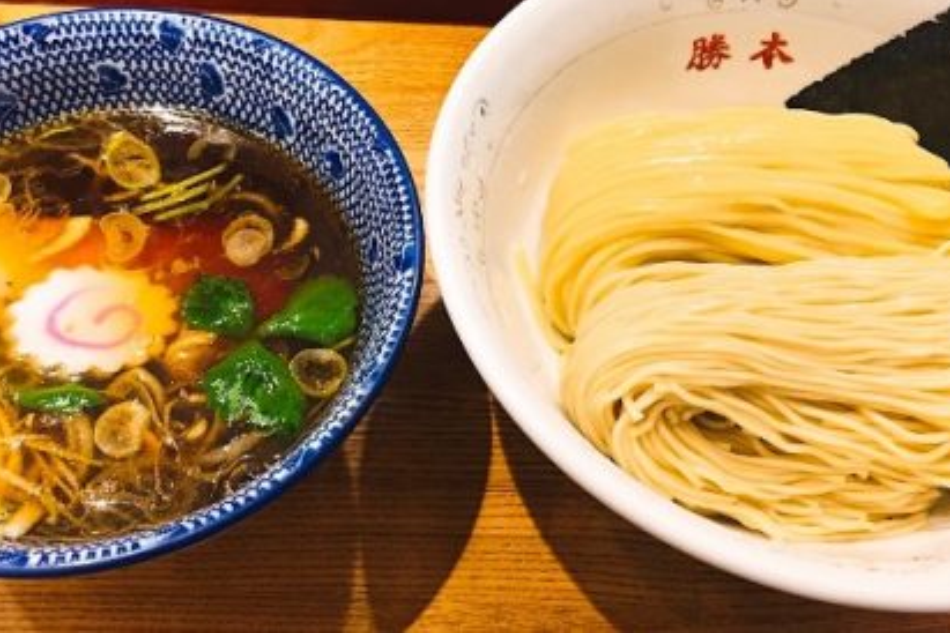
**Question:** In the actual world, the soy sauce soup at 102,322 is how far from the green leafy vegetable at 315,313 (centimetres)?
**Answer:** ~6.2 centimetres

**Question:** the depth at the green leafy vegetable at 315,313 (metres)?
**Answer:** Estimated at 0.438 metres.

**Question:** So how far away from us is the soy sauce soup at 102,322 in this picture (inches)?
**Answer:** Somewhere near 17.9 inches.

